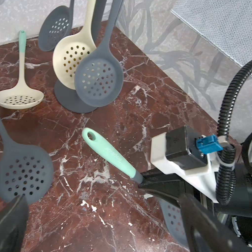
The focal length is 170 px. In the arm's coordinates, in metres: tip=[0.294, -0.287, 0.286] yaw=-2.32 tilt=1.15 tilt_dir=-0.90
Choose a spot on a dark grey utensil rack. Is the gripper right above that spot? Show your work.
Dark grey utensil rack: pixel (71, 100)
Spot straight below the gripper: (58, 233)
Gap right in the picture ≈ -0.010 m (measured in the arm's xy plane; from this camera angle, the point appears right of the landing spot)
Gap up in the picture ≈ 0.280 m
Picture right, in the arm's axes = (cos(yaw), sin(yaw)) = (cos(-2.32), sin(-2.32)) = (-0.681, -0.732)
Picture up, in the arm's axes = (-sin(yaw), cos(yaw)) = (0.732, -0.681)
Move = gap right · picture right + gap up · picture up = -0.010 · (-0.681, -0.732) + 0.280 · (0.732, -0.681) = (0.212, -0.183) m
Target = tip + move = (0.294, -0.287) + (0.212, -0.183) = (0.506, -0.470) m
Distance to move = √(0.212² + (-0.183)²) = 0.280 m
Lined up (within 0.02 m)? 0.280 ≥ 0.02, so no
